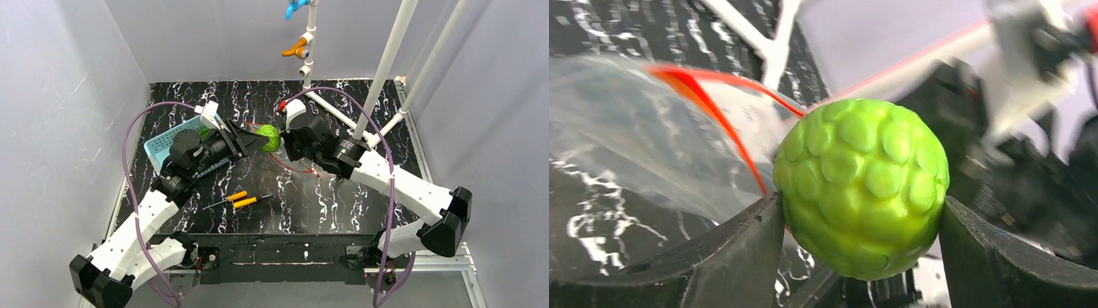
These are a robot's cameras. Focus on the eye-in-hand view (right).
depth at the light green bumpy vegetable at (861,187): 12.5cm.
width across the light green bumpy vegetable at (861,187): 6.6cm.
